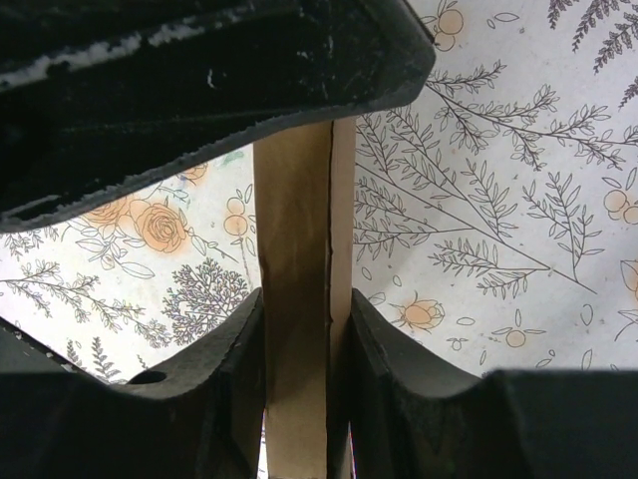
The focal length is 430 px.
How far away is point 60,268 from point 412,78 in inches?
9.53

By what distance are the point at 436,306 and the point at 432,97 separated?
0.100m

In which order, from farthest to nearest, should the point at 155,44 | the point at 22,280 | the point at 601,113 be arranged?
1. the point at 22,280
2. the point at 601,113
3. the point at 155,44

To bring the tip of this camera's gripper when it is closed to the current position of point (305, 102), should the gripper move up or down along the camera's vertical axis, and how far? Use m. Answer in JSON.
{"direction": "up", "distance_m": 0.045}

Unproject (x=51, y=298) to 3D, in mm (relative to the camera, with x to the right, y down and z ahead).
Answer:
(-162, 36, 255)

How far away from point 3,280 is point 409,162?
0.821 feet

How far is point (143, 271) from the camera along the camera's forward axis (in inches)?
9.43

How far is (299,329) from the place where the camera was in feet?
0.401

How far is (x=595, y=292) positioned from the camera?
0.662 ft

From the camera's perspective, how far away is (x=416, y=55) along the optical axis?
79 mm

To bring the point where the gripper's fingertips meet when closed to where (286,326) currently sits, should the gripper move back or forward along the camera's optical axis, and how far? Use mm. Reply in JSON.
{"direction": "back", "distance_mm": 25}

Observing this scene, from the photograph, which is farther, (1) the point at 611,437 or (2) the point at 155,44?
(2) the point at 155,44

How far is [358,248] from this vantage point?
0.706 ft

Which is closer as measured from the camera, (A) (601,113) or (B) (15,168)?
(B) (15,168)

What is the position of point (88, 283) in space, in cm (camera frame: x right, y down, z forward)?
(-13.5, 2.6, 24.8)

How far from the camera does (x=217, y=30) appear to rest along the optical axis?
0.197ft

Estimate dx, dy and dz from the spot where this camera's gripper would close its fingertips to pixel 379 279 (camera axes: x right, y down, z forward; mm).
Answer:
(34, 0, 69)

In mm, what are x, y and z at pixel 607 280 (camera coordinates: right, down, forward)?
(133, 19, 200)

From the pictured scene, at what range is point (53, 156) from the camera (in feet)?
0.204

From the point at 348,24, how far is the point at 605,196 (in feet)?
0.566

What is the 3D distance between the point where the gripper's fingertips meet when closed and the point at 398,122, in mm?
96

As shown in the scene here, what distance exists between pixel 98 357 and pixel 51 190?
0.771ft

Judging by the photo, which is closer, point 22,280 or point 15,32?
point 15,32

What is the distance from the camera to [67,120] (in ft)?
0.199

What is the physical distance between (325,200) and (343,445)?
0.256 ft

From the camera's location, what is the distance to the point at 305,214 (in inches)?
4.56

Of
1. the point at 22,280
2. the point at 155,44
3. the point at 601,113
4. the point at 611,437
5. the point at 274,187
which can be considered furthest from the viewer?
the point at 22,280
